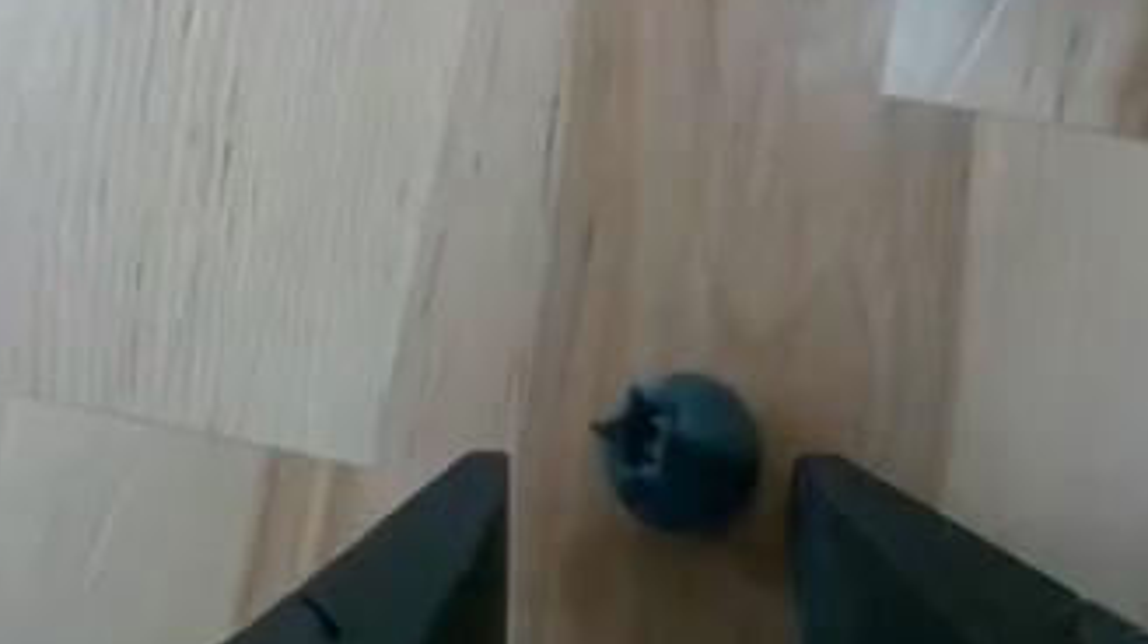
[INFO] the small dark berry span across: 0.015 metres.
